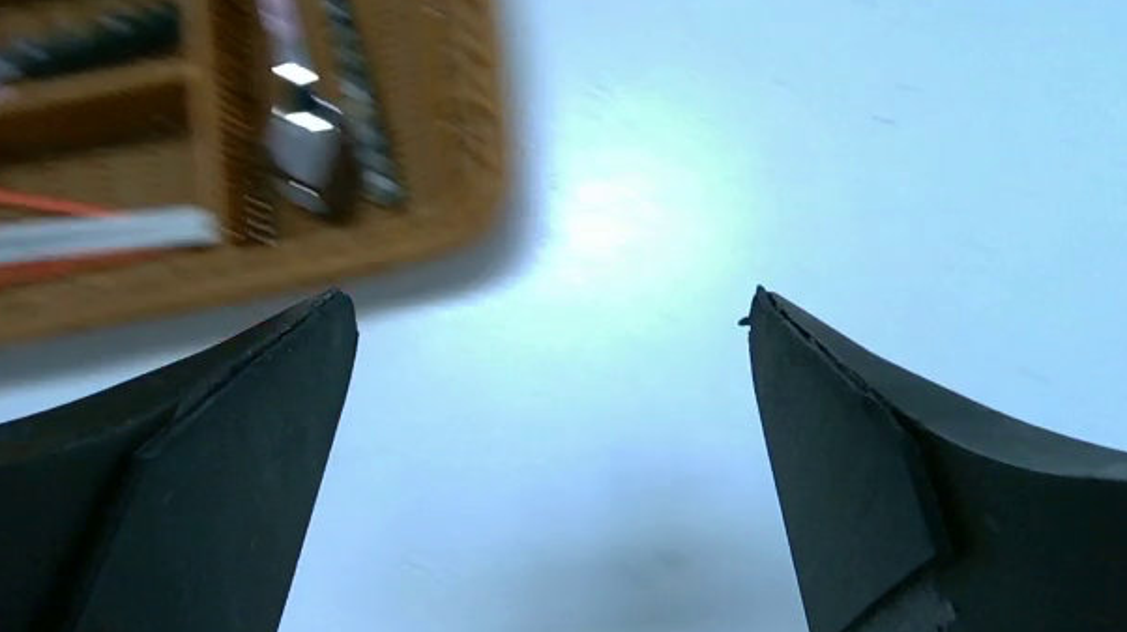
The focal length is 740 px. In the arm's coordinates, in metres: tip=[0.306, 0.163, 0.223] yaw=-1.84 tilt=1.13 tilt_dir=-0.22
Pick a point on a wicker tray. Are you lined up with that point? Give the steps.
Wicker tray: at (145, 133)
Where the gripper would land if it went straight down: (615, 363)
Error right in the image ≈ -0.233 m
Error up in the image ≈ 0.110 m
Image right, in the arm's axes = (cos(yaw), sin(yaw)) = (cos(-1.84), sin(-1.84)) = (-0.266, -0.964)
Image up, in the arm's axes = (-sin(yaw), cos(yaw)) = (0.964, -0.266)
Move = error right × image right + error up × image up = -0.233 × (-0.266, -0.964) + 0.110 × (0.964, -0.266) = (0.168, 0.195) m
Target = tip + move = (0.306, 0.163) + (0.168, 0.195) = (0.474, 0.358) m
Length of the move = √(0.168² + 0.195²) = 0.257 m
Lined up (within 0.02 m)? 0.257 ≥ 0.02, so no
